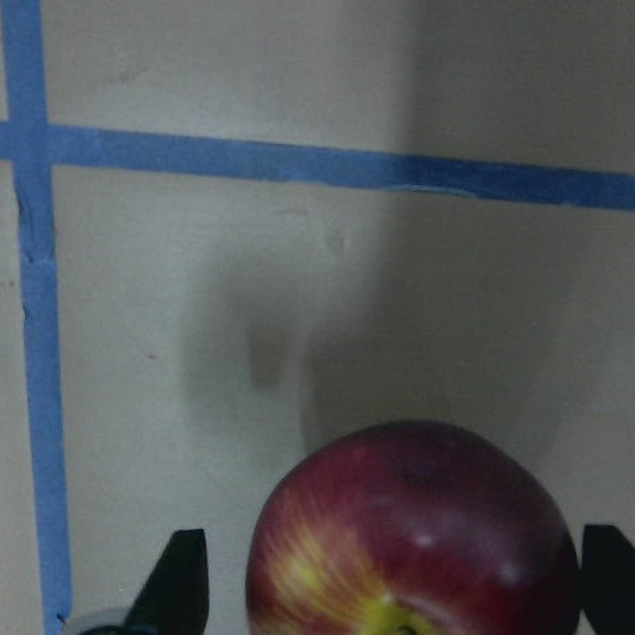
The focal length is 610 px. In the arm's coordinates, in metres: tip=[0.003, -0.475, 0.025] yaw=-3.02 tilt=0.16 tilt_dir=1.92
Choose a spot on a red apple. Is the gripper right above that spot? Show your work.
Red apple: at (408, 529)
Going straight down, the gripper lands at: (389, 539)
Offset right in the image ≈ 0.002 m
Offset up in the image ≈ 0.021 m
Image right, in the arm's axes = (cos(yaw), sin(yaw)) = (cos(-3.02), sin(-3.02)) = (-0.993, -0.121)
Image up, in the arm's axes = (-sin(yaw), cos(yaw)) = (0.121, -0.993)
Move = offset right × image right + offset up × image up = 0.002 × (-0.993, -0.121) + 0.021 × (0.121, -0.993) = (0.001, -0.021) m
New position = tip + move = (0.003, -0.475) + (0.001, -0.021) = (0.004, -0.496) m
Distance to move = √(0.001² + (-0.021)²) = 0.021 m
Lined up (within 0.02 m)? 0.021 ≥ 0.02, so no
